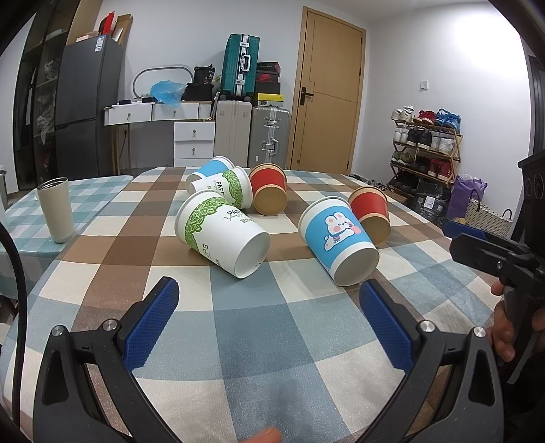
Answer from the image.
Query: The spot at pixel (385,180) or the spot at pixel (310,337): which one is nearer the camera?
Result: The spot at pixel (310,337).
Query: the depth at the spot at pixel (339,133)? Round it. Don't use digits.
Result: Three hundred twenty-five centimetres.
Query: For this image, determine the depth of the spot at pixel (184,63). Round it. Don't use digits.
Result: Two hundred three centimetres.
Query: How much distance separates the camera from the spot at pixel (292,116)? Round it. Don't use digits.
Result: Two hundred ninety-one centimetres.
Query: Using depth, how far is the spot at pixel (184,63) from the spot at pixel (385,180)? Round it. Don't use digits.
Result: Three hundred twenty centimetres.
